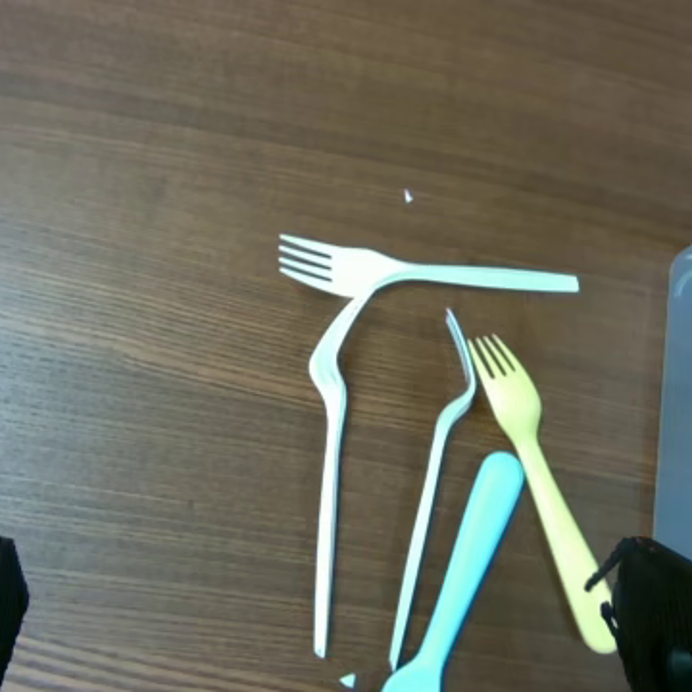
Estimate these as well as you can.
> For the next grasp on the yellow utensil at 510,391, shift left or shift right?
Right.
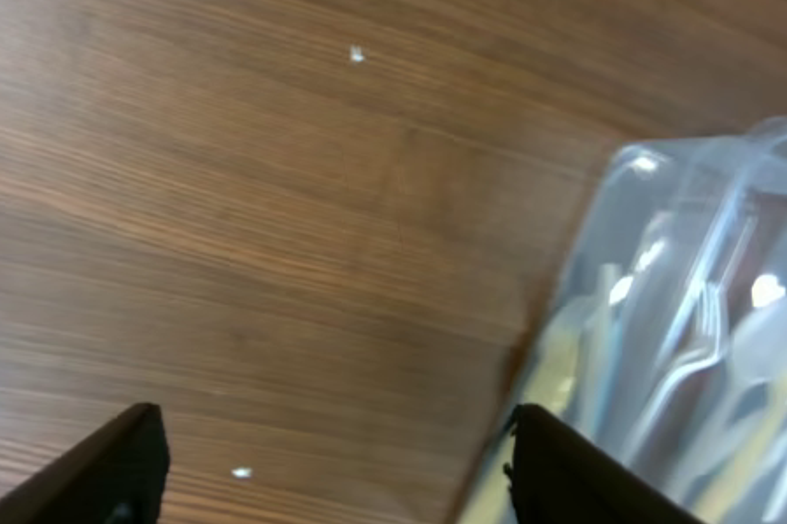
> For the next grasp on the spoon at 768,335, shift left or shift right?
Right.
